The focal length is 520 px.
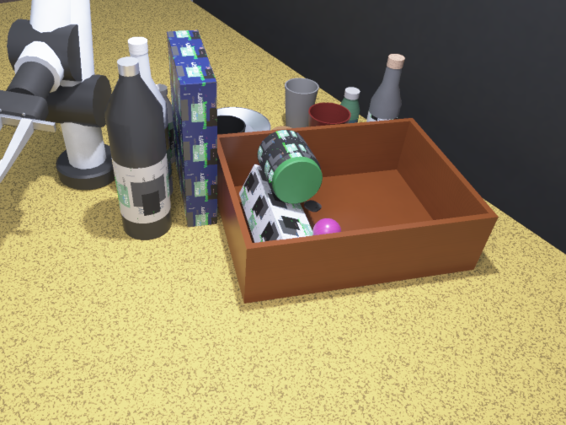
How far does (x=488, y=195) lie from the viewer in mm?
1228

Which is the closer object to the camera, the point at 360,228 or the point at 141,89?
the point at 141,89

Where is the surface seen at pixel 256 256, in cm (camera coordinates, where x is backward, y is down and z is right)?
(-74.5, 6.4, -3.8)

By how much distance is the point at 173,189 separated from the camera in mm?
1007

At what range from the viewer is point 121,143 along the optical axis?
0.766m

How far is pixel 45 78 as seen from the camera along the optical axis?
786 millimetres

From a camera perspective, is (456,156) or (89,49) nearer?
(89,49)

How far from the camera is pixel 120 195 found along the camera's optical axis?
84.6cm

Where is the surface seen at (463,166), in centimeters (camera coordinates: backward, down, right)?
(-125.8, -10.8, 42.5)

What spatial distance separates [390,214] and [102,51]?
0.975m

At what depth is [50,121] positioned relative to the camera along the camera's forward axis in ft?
2.995

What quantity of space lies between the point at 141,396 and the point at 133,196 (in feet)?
1.037

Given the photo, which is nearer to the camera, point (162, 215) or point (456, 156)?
point (162, 215)

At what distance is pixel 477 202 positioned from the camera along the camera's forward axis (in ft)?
2.821

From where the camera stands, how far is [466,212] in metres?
0.891

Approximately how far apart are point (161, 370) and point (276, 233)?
26.6 centimetres

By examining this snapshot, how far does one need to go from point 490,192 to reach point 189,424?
34.57 inches
